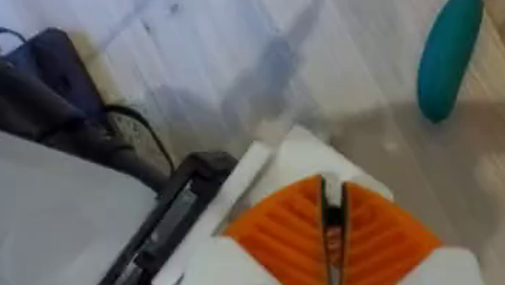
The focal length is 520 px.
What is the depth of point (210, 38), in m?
0.394
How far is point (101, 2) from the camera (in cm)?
40.4
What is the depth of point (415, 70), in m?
0.375
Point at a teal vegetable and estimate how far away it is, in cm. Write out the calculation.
Pixel: (449, 53)
Edges: (424, 45), (468, 60)
Size in the image = sqrt((468 - 424)**2 + (60 - 45)**2) = 46 px
Actual size ~ 3.1 cm
Distance from the camera = focal length * actual size / size in the image = 520 * 3.1 / 46 = 35.0 cm
